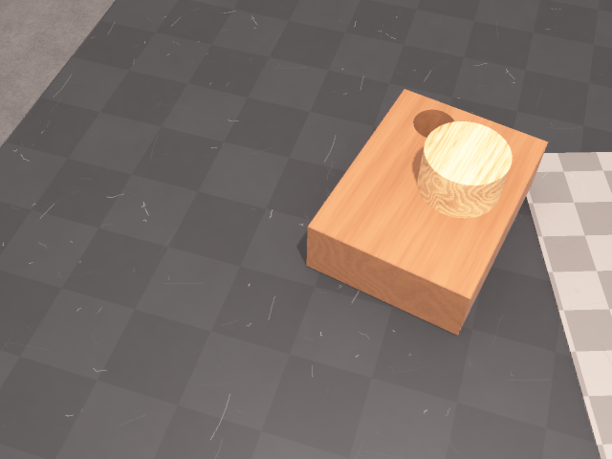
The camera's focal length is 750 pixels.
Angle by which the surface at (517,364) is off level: 0 deg
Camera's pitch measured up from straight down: 38 deg
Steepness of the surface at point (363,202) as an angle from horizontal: 0 deg
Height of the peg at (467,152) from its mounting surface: 2.6 centimetres
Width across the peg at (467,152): 4.4 centimetres
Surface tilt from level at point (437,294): 90 deg
